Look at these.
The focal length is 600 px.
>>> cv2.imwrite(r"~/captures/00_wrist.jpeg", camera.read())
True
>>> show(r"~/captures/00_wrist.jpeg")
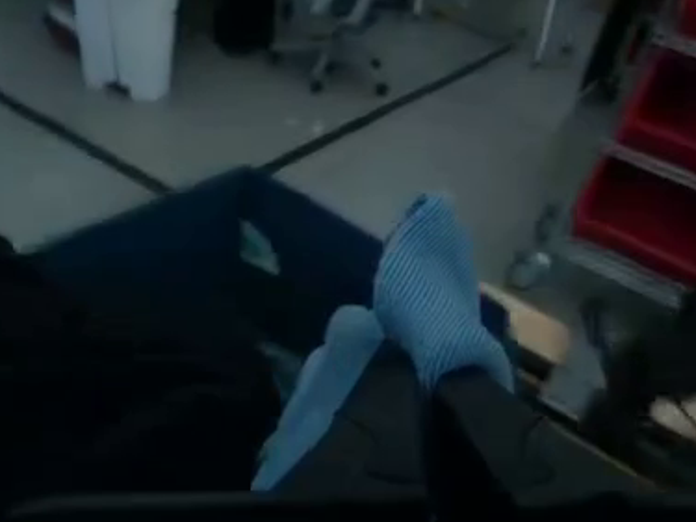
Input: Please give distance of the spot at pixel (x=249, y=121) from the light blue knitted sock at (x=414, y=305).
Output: About 2.43 meters
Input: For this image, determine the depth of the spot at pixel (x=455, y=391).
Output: About 0.08 meters
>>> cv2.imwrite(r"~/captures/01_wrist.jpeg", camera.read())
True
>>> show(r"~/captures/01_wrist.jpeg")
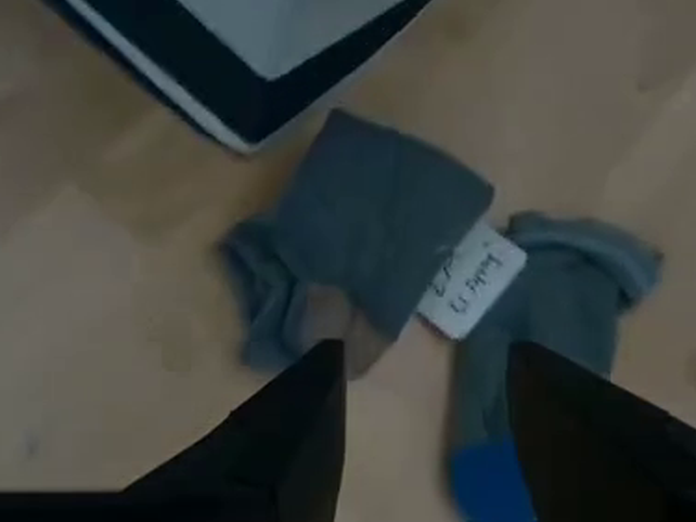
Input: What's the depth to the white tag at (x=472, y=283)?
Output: About 0.25 meters
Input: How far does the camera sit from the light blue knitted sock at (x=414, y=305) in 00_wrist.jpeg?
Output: About 0.11 meters
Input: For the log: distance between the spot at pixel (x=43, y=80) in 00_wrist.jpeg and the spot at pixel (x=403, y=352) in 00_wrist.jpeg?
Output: About 2.68 meters
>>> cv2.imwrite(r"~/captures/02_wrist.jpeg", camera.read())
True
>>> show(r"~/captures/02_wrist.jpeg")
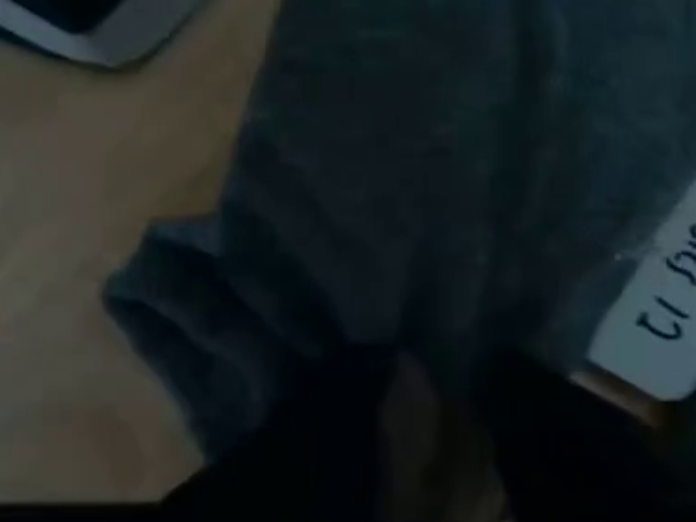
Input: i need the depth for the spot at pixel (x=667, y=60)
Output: About 0.11 meters
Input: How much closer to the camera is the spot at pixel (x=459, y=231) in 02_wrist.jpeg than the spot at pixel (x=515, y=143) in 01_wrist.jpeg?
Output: 0.18 meters
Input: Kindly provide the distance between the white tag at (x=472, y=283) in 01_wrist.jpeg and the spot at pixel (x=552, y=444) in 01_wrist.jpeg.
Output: About 0.17 meters
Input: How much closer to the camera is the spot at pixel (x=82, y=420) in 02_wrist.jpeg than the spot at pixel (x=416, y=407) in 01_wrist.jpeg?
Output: 0.15 meters
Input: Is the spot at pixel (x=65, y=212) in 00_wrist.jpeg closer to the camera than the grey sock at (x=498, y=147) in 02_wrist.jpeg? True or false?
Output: False
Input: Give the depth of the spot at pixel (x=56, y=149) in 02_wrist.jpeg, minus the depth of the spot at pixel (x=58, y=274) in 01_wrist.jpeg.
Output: -0.13 meters
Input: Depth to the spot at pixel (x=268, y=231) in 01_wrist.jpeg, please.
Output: About 0.23 meters
